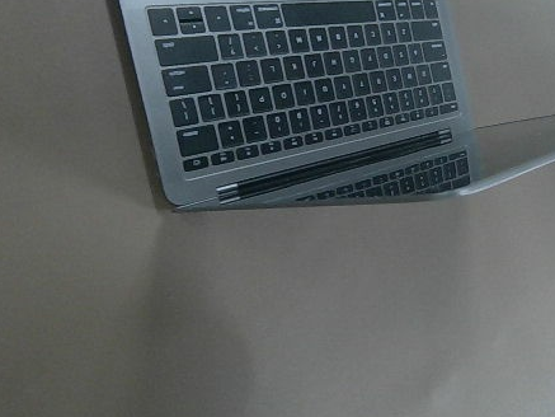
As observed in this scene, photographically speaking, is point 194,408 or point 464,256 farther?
point 464,256

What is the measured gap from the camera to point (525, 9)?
23.77 inches

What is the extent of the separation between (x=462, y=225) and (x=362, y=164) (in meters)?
0.139

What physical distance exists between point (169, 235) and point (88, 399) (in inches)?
3.86

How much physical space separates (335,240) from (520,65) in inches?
12.24

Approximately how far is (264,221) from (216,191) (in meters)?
0.046

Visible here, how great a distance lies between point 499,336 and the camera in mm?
537

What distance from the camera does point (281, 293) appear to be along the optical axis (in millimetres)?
402

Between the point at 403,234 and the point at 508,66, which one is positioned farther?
the point at 508,66

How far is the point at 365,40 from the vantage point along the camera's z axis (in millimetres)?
450

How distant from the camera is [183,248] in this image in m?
0.364

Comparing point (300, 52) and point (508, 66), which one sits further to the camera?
point (508, 66)

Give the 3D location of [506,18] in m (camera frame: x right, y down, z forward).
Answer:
(0.233, -0.194, 0.580)

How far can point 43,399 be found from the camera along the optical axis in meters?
0.315

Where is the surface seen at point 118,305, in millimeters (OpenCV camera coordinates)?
(-88, 54, 340)

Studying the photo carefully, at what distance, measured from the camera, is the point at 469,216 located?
52.3 centimetres

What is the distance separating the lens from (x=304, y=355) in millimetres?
410

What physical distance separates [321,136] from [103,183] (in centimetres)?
15.6

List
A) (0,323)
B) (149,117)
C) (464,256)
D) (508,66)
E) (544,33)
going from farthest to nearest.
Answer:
(544,33), (508,66), (464,256), (149,117), (0,323)

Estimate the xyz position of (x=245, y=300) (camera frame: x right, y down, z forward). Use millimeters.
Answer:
(-20, 59, 387)

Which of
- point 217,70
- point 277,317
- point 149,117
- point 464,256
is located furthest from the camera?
point 464,256

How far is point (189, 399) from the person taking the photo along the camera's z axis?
1.184 feet

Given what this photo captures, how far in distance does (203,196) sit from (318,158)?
3.73 inches
